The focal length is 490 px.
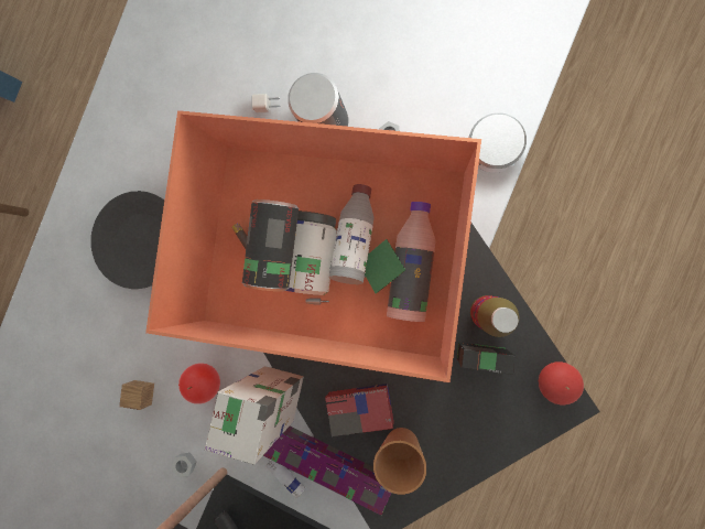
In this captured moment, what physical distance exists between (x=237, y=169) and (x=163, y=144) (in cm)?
14.3

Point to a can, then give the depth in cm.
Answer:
(316, 100), 68.8 cm

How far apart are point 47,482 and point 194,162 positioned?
2.029 feet

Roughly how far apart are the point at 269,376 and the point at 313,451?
5.18 inches

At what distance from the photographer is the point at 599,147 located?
4.525ft

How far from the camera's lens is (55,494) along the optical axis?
2.748 feet

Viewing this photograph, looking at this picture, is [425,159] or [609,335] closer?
[425,159]

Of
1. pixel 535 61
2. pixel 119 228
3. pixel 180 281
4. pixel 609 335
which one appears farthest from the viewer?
pixel 609 335

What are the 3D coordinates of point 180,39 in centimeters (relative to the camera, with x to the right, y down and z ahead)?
(-29.8, -38.9, 83.9)

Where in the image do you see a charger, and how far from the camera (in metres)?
(262, 103), 0.787 metres

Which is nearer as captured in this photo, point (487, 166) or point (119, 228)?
point (487, 166)

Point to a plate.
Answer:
[128, 238]

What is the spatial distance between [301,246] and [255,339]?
0.149 m

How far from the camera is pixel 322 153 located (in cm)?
76.3

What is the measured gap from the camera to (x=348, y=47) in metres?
0.798

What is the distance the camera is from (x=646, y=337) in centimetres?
134.4

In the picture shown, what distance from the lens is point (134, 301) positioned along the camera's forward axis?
2.728 feet

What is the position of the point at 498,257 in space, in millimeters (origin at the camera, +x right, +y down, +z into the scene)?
(422, -21, 1405)

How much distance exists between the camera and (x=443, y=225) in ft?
2.502

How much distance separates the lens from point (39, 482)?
2.764ft
